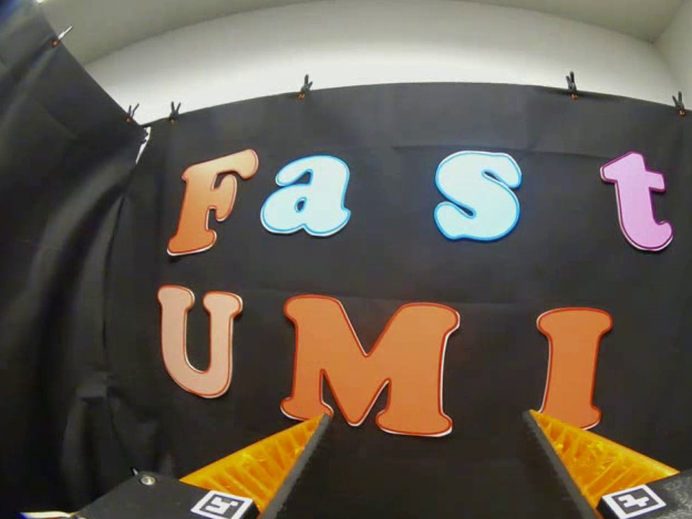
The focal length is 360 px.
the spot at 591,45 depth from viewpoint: 156.4cm
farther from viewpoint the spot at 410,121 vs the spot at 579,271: the spot at 410,121
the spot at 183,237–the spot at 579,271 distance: 102.9cm
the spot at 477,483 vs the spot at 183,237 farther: the spot at 183,237
